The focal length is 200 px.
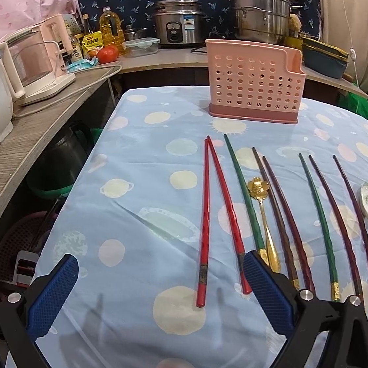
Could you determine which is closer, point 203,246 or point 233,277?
point 233,277

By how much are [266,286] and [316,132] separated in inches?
14.79

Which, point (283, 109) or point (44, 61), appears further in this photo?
point (44, 61)

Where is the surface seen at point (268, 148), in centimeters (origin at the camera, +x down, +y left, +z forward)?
(-5.7, -13.7, 30.1)

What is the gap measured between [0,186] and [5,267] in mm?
387

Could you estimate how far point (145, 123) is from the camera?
1.224ft

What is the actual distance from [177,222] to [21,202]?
0.585 meters

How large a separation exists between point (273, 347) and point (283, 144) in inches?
11.49

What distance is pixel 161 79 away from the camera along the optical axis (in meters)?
0.712

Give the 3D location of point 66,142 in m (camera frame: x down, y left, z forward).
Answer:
(-0.125, 0.334, 0.500)

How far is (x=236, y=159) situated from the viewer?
11.17 inches

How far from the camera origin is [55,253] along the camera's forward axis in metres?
0.192

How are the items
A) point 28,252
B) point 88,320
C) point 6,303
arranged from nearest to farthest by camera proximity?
point 6,303 < point 88,320 < point 28,252

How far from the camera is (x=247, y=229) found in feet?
0.679

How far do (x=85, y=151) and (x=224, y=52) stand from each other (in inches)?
21.01

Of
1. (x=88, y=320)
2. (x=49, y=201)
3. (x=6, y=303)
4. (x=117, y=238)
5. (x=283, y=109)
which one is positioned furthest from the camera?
(x=49, y=201)

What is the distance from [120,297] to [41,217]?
0.450 metres

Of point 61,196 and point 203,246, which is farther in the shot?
point 61,196

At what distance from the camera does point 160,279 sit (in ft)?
0.567

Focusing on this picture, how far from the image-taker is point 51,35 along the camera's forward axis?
42.2 cm

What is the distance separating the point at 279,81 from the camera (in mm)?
302

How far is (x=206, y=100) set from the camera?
431 millimetres

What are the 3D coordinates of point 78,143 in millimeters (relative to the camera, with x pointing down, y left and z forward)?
(-131, 328, 566)
